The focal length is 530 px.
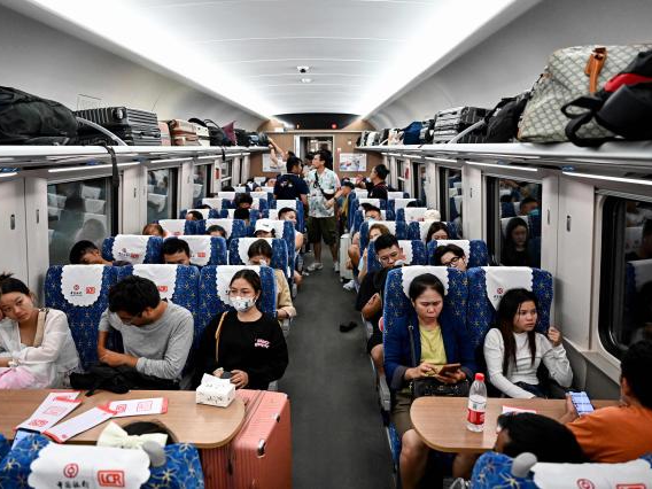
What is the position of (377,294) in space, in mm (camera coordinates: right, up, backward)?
(435, -426, -4553)

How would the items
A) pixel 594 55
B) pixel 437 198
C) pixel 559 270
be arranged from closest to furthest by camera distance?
pixel 594 55
pixel 559 270
pixel 437 198

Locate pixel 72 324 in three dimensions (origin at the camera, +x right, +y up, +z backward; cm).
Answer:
(-189, -60, -394)

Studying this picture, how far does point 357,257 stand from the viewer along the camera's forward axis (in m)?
7.48

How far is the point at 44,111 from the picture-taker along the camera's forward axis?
3281 millimetres

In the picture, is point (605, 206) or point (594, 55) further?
point (605, 206)

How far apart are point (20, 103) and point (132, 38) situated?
2.63 meters

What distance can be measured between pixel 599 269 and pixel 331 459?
91.4 inches

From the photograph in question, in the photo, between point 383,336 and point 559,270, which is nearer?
point 383,336

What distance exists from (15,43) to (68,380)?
2.92 meters

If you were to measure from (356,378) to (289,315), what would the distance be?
1.18 m

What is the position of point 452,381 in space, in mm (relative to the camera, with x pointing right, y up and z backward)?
(772, -836, -3262)

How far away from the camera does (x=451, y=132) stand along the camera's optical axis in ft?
18.8

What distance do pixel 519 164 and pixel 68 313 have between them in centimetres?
398

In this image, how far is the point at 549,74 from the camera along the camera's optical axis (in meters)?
2.65

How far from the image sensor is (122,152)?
4.35 m

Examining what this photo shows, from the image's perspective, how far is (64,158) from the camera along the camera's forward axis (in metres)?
3.55

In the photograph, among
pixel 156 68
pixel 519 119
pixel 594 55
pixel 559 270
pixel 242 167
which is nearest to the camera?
pixel 594 55

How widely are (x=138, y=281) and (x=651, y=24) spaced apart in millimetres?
3475

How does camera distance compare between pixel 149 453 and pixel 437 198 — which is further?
pixel 437 198

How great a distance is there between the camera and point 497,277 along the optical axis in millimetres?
3769

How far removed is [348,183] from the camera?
1412 centimetres

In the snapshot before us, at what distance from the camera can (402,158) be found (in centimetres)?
1306
